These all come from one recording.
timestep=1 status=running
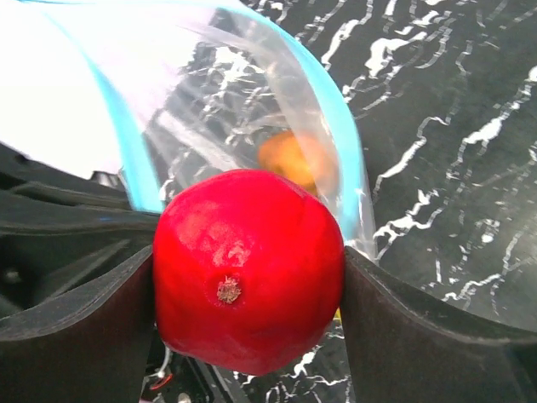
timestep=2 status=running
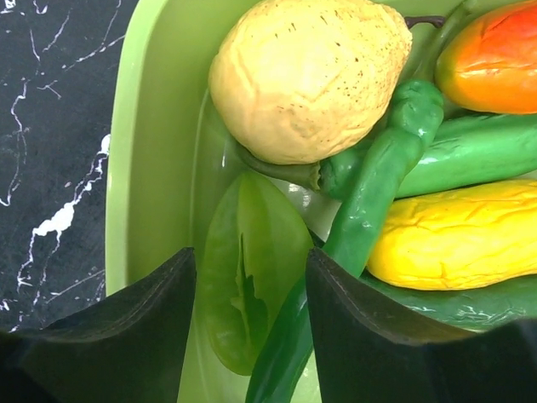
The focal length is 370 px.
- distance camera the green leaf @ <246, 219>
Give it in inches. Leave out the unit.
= 6.2
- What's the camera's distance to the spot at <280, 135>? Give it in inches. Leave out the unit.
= 5.6
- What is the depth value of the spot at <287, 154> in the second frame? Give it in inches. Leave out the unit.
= 5.9
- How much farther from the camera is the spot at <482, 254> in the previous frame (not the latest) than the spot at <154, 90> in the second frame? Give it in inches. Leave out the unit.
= 6.1
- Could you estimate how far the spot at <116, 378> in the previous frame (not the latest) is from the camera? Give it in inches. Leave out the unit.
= 3.7
